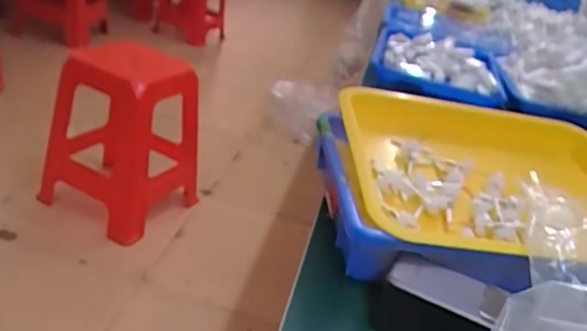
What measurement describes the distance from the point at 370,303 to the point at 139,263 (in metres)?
1.208

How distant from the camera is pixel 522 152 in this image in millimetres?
696

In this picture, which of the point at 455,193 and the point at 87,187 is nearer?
the point at 455,193

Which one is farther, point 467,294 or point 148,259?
point 148,259

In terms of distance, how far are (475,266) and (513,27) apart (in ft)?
3.449

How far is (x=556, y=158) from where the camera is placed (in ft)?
2.268

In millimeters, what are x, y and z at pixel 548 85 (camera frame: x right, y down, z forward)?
(458, -144, 1030)

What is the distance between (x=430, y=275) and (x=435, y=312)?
3.4 centimetres

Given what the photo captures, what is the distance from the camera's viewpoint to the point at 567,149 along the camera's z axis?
2.238 ft

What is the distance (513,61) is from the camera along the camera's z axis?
1.133 m

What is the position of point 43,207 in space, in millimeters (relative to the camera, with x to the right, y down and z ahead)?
(-714, 120, 1637)

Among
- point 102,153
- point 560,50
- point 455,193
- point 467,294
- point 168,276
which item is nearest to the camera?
point 467,294

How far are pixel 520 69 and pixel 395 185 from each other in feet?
2.296

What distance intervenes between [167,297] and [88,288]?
24.1cm

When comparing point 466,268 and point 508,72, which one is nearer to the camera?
point 466,268

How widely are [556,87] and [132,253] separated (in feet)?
3.764

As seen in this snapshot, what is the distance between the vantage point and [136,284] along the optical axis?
150.1 centimetres

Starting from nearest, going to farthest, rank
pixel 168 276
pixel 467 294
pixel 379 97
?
pixel 467 294 < pixel 379 97 < pixel 168 276

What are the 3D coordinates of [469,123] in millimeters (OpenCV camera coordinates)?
(210, -50, 683)

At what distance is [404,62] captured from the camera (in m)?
1.065

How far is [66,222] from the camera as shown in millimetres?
1615

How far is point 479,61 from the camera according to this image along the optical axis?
114.8 cm

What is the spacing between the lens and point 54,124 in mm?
1590
